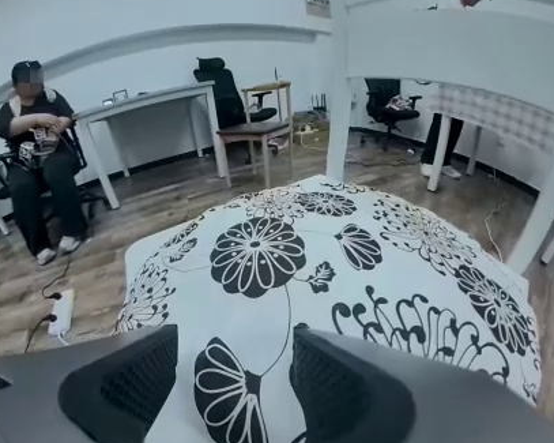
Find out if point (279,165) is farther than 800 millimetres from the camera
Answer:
yep
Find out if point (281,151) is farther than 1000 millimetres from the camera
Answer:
yep
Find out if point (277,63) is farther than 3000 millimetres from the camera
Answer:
nope
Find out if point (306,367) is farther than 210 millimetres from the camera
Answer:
nope
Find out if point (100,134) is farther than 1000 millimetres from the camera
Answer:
yep
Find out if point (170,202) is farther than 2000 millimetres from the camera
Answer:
nope
